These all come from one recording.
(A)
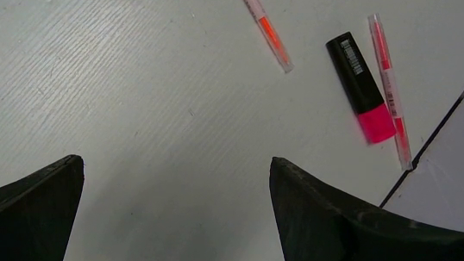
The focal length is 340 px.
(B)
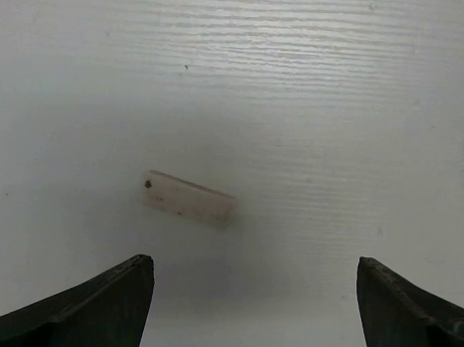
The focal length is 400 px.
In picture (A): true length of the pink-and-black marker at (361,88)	4.2 inches.
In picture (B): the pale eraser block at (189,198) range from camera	8.9 inches.
